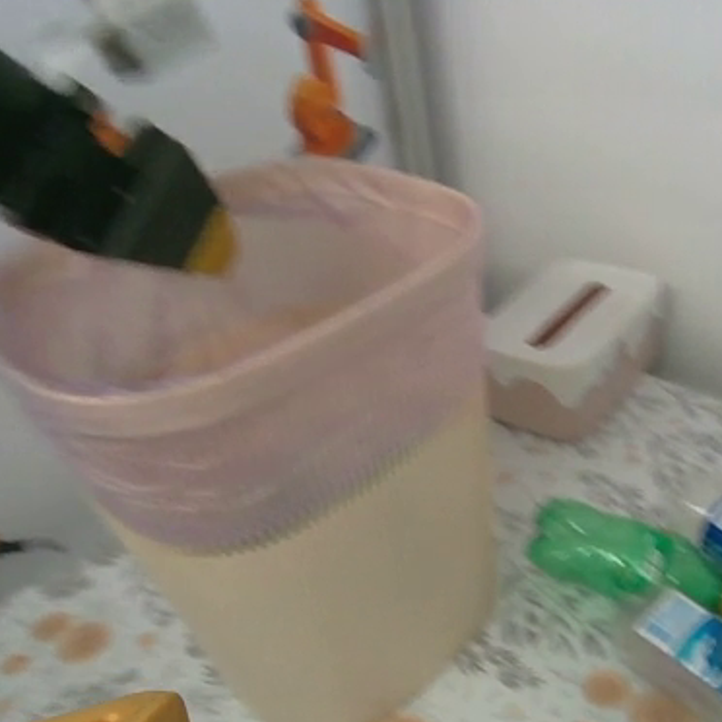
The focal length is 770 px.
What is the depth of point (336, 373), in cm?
34.9
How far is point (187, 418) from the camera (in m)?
0.324
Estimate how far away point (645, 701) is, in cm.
50.3
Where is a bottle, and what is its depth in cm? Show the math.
Position in the image: (610, 554)
Opposite edges: (634, 595), (656, 529)
Apparent span = √((656 − 634)² + (595 − 529)²) = 70 px
True span ≈ 5.0 cm
Distance = focal length × true span / apparent span = 770 × 5.0 / 70 = 55.0 cm
